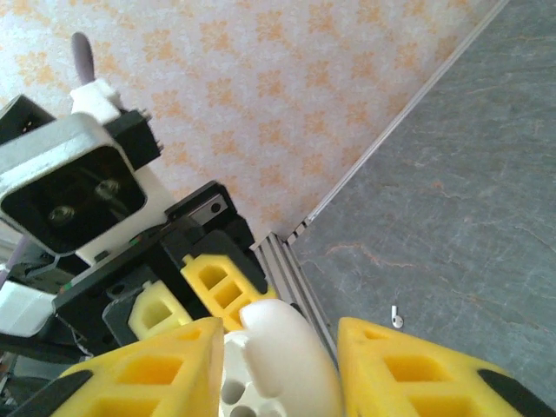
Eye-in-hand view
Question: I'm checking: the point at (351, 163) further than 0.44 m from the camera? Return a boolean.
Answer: True

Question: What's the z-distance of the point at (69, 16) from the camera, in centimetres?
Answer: 49.9 cm

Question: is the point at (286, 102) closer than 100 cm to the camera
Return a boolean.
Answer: True

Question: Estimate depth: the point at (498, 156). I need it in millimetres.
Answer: 460 mm

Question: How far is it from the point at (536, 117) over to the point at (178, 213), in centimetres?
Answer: 49.0 cm

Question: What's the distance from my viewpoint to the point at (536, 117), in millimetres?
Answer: 446 mm

